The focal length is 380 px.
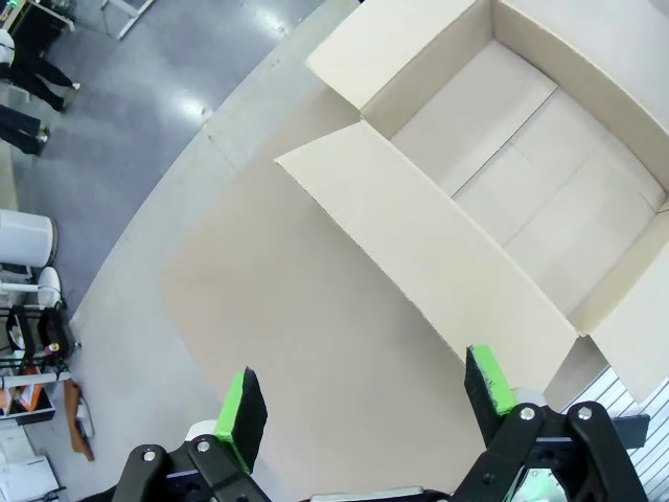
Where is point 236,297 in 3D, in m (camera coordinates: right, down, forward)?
(-0.154, 0.068, 0.595)

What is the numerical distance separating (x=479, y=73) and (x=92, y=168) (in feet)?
8.612

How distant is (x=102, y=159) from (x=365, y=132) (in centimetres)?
246.1

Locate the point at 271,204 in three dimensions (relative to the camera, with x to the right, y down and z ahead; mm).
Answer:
(-96, -80, 585)

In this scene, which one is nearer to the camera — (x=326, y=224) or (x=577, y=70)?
(x=577, y=70)

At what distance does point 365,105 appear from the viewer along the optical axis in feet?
1.392

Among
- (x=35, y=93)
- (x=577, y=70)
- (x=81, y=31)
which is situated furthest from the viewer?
(x=81, y=31)

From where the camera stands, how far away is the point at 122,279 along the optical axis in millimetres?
1982

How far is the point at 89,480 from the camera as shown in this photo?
2.058 meters

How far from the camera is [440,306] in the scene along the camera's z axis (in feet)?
1.024

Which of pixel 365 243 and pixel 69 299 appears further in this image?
pixel 69 299

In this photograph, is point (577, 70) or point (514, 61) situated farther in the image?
point (514, 61)

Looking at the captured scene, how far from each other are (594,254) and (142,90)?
259.0 cm

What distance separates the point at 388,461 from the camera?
48.1 centimetres

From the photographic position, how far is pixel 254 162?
23.75 inches

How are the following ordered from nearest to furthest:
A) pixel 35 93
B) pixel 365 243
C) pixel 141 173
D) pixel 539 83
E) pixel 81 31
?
pixel 365 243, pixel 539 83, pixel 141 173, pixel 35 93, pixel 81 31

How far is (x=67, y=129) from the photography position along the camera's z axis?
98.73 inches

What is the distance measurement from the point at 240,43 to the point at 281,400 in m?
1.944

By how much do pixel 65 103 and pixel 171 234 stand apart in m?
2.154

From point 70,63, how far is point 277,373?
388.9 centimetres

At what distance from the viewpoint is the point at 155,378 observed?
1.820 m

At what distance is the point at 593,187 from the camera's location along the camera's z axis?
41.0 cm

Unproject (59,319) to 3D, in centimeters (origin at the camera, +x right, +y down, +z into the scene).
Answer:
(-191.6, 45.0, 214.3)
